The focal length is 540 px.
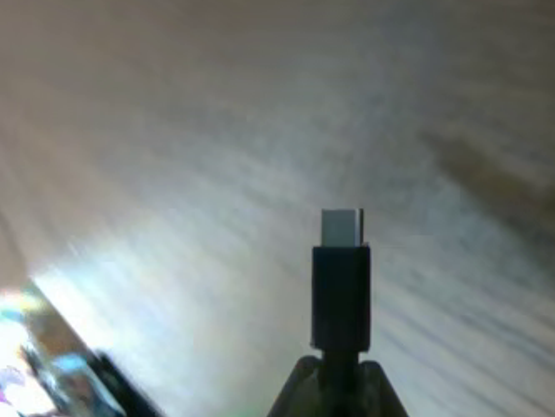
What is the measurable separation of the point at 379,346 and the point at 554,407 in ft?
0.16

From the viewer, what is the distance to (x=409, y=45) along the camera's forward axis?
8.5cm

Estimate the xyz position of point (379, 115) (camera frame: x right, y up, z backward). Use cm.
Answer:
(1.9, 1.7, -9.9)

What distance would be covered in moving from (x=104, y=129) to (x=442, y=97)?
0.596 ft

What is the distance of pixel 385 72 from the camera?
92 mm

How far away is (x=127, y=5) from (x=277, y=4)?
7.4 centimetres

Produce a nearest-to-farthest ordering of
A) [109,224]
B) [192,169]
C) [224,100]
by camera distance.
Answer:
1. [224,100]
2. [192,169]
3. [109,224]

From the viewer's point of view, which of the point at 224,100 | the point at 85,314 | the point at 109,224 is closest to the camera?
the point at 224,100

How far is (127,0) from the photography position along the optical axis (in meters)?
0.16

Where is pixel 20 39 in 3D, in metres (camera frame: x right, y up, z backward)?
(-0.124, 0.083, -0.277)

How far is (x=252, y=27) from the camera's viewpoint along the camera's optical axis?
118mm

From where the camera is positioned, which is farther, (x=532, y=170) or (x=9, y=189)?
(x=9, y=189)

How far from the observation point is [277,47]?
0.374 feet

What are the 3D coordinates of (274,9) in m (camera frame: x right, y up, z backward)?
(0.000, 0.040, -0.109)

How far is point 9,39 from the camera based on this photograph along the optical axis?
0.970 feet

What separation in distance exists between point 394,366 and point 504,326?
0.04 meters

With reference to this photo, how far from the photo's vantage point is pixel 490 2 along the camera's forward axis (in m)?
0.07

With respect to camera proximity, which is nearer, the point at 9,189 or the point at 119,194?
the point at 119,194

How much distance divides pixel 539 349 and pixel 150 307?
10.30 inches

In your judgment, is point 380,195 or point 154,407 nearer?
point 380,195

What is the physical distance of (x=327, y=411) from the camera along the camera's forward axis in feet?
0.24

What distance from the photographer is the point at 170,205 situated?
0.699 feet

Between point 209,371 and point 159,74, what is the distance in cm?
17.3
